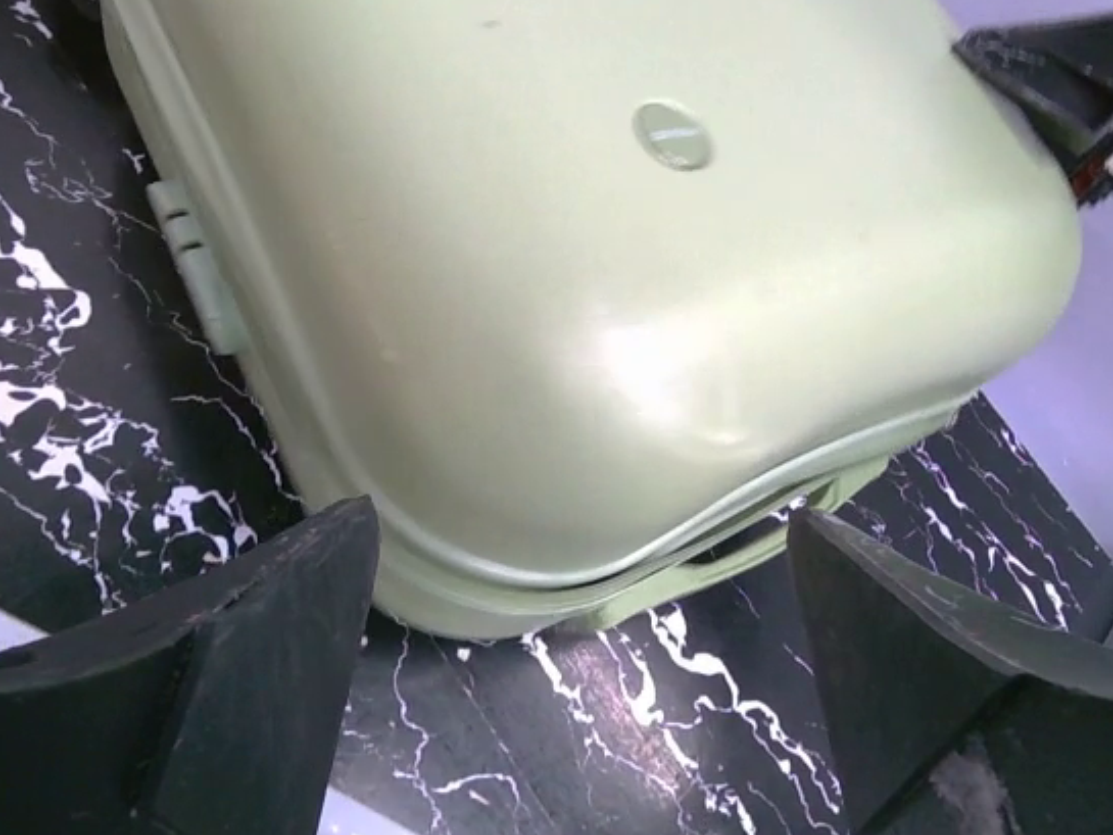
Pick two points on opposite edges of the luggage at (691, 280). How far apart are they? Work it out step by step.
True size ≈ 38.1 cm
Endpoints: (186, 280), (1073, 280)
Size in pixels = 1073 - 186 = 887 px
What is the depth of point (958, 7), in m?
0.621
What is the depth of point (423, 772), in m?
0.356
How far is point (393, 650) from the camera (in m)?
0.372
